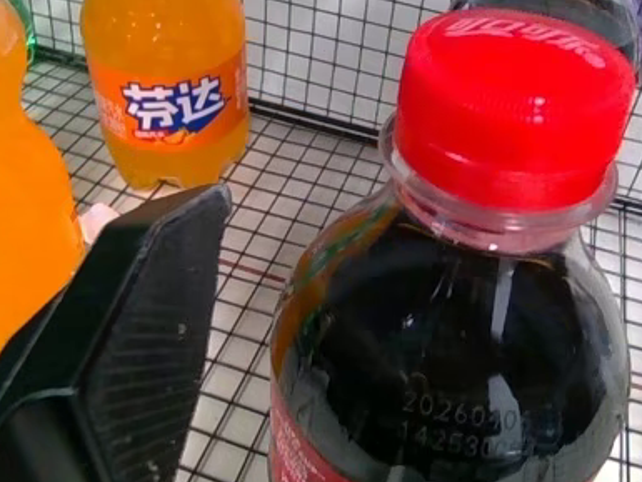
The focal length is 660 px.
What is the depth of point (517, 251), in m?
0.088
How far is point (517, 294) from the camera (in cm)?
9.2
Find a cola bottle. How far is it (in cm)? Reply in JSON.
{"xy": [449, 361], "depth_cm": 9.1}
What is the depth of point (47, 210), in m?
0.187
